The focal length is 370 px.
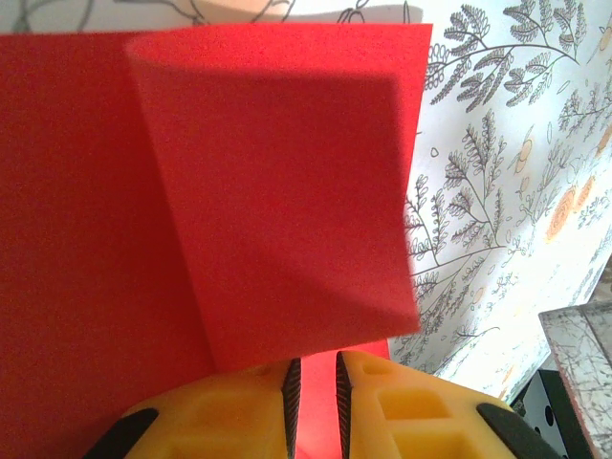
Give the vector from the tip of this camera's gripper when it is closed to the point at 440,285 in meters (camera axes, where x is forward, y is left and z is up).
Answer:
(0.046, -0.047, 0.014)

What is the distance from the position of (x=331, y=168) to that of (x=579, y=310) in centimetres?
6.8

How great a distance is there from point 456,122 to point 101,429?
0.351 ft

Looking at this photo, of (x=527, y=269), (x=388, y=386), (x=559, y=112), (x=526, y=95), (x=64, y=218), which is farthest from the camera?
(x=527, y=269)

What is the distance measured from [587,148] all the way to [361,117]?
200 mm

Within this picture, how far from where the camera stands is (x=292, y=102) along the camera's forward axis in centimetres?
6.3

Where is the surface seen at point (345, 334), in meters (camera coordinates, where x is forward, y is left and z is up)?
(0.096, -0.009, -0.027)

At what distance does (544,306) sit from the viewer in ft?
1.028

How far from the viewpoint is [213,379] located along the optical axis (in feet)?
0.243

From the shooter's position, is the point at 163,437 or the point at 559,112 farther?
the point at 559,112

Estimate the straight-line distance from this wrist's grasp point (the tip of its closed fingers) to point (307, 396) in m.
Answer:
0.019

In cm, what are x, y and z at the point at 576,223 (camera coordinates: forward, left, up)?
(26.5, -19.2, 0.5)

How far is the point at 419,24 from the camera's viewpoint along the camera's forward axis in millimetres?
77

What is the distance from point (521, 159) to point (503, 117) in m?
0.033

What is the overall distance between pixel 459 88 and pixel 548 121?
0.079 metres

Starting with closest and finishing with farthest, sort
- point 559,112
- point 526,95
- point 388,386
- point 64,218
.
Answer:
point 64,218 → point 388,386 → point 526,95 → point 559,112

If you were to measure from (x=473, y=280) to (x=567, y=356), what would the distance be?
8.5 cm

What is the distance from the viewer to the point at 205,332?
0.071 metres

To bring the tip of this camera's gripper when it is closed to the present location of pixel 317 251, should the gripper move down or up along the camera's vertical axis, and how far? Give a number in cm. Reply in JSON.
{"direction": "up", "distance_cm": 3.0}

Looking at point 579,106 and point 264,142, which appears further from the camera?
point 579,106

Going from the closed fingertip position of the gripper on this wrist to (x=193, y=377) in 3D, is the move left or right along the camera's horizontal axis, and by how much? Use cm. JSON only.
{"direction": "left", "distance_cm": 2.4}

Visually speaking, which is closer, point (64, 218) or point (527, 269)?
point (64, 218)

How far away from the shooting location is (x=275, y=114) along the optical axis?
0.204ft

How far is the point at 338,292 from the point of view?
0.089 meters

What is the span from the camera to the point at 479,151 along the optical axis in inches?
4.69

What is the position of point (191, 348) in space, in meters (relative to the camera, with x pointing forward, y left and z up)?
(0.070, 0.022, -0.022)

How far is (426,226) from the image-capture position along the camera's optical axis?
0.114 metres
